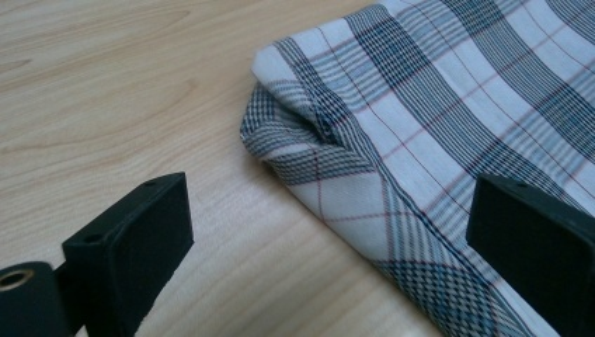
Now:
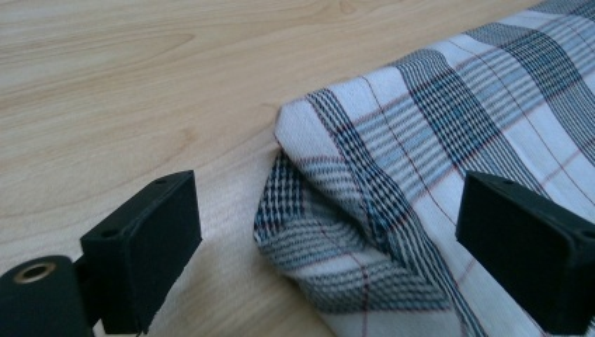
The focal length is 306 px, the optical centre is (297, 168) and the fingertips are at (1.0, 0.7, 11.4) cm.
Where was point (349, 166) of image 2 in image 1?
[303, 85]
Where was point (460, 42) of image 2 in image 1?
out of view
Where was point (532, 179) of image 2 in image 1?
[454, 95]
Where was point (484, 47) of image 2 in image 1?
out of view
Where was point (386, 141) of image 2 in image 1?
[336, 71]
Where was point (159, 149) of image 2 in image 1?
[171, 94]
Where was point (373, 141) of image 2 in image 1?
[325, 71]
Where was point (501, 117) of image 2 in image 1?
[431, 51]
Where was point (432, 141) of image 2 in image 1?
[373, 71]
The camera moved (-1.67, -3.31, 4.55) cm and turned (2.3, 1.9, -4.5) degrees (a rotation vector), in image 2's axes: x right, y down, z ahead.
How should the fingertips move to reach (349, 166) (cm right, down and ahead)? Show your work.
Same point in image 1: (303, 85)
Lens distortion: small
Corrected for the turn = (303, 85) rotated by (-2.3, -1.9, 4.5) degrees = (299, 98)
Shift in y = 98 - 166 = -68 px
Pixels from centre = 98 - 168 = -70 px
Depth = (focal length * move down - pixels from centre * move ahead) / shift = (306 * (-3.31) - (-70) * 4.55) / (-68) = (-1012.86 - (-318.5)) / (-68) = -694.36 / (-68) = 10.2 cm
Right of the camera = (x - centre x) * depth / focal length = (349 - 297) * 10.2 / 306 = 1.7 cm
Down from the camera = (y - centre y) * depth / focal length = (166 - 168) * 10.2 / 306 = -0.1 cm
From the fingertips = (right, down, depth) - fingertips = (1.7, -0.1, 10.2) - (1.0, 0.7, 11.4) = (0.7, -0.8, -1.2) cm
Would the fingertips close on that exact spot? maybe
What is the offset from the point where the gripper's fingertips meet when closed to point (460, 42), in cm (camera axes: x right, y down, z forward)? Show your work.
Same point in image 1: out of view, so can't triangulate
Depth by eye: about 16.2 cm
Right of the camera = (x - centre x) * depth / focal length = (460 - 297) * 16.2 / 306 = 8.6 cm
Down from the camera = (y - centre y) * depth / focal length = (42 - 168) * 16.2 / 306 = -6.7 cm
From the fingertips = (right, down, depth) - fingertips = (8.6, -6.7, 16.2) - (1.0, 0.7, 11.4) = (7.6, -7.4, 4.8) cm
Would the fingertips close on that exact spot? no
